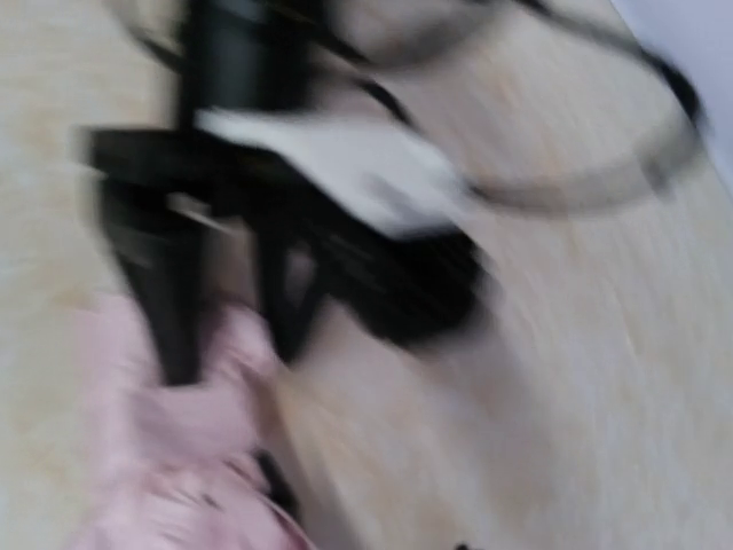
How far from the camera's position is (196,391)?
0.687 feet

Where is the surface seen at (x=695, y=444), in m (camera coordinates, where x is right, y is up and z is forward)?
(0.222, -0.111, 0.347)

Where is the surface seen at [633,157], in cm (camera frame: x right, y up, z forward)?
(21.9, 9.4, 43.9)

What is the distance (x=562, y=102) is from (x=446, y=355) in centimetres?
24.4

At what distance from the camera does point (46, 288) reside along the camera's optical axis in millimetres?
243

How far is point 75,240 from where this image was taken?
25.6 cm

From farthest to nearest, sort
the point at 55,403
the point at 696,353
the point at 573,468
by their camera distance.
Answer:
the point at 696,353 → the point at 573,468 → the point at 55,403

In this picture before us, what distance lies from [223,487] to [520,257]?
23.4 cm

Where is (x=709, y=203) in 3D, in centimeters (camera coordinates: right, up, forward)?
(30.2, 6.2, 45.9)

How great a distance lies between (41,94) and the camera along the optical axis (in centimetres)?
27.6

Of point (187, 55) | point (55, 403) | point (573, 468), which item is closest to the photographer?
point (187, 55)

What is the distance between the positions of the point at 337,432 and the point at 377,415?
0.073 ft

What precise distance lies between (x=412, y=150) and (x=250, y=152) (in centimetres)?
5.0

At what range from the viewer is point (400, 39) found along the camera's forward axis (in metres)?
0.388

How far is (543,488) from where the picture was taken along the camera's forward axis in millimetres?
295

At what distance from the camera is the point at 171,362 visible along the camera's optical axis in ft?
0.657

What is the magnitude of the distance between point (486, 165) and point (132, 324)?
0.803 ft

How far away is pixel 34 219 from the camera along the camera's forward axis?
0.828 feet

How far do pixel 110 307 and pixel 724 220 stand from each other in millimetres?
483

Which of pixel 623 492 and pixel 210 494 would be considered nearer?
pixel 210 494

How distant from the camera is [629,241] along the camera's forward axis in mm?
396

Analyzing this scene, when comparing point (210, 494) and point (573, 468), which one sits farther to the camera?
point (573, 468)

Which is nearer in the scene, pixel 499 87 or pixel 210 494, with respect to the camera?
pixel 210 494
